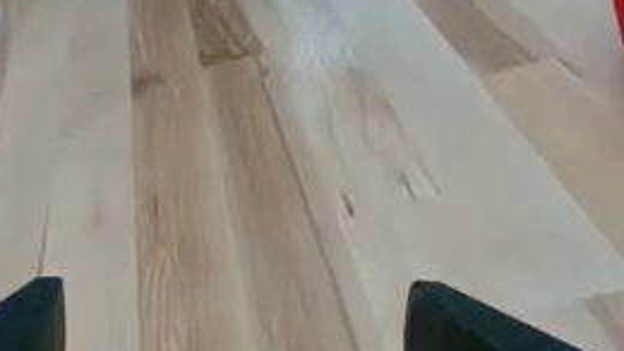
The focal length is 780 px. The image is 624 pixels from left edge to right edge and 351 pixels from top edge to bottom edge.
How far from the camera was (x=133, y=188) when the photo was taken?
37.3cm

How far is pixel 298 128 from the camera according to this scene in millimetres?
393

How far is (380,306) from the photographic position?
29.1 centimetres

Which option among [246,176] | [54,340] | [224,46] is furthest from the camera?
[224,46]

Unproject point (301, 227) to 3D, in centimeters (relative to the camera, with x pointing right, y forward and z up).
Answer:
(-0.6, 33.2, -2.2)

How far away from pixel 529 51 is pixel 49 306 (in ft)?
1.18

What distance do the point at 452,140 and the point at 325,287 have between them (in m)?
0.10

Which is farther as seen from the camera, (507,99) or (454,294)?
(507,99)

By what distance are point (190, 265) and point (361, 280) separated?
0.235 ft

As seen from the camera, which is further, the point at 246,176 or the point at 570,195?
the point at 246,176

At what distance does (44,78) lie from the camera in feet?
1.60

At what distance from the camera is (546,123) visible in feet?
1.20

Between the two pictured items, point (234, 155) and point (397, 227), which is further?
point (234, 155)

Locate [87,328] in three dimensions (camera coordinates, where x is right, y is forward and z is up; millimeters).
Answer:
(-90, 302, -61)

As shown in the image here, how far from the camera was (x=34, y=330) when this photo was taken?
0.274ft

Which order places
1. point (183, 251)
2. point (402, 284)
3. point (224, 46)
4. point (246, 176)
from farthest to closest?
point (224, 46), point (246, 176), point (183, 251), point (402, 284)

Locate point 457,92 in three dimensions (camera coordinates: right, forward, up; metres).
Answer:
(0.067, 0.395, 0.040)

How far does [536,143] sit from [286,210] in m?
0.11

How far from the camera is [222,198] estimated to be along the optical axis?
0.36 m

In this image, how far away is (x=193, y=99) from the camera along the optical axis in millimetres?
432

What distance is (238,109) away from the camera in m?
0.42

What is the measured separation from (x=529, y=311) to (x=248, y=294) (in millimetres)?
100
